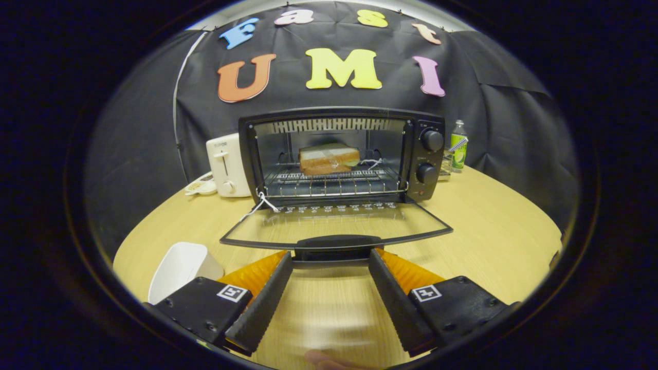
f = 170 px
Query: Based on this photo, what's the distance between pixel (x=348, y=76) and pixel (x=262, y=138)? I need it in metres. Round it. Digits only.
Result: 0.63
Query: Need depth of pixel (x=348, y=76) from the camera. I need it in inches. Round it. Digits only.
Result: 24
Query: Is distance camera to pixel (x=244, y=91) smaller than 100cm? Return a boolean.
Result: True
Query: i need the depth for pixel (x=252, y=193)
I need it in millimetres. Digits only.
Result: 269
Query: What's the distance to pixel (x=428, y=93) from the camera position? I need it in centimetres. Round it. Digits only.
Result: 62
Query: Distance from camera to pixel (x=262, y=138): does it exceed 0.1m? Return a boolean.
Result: True
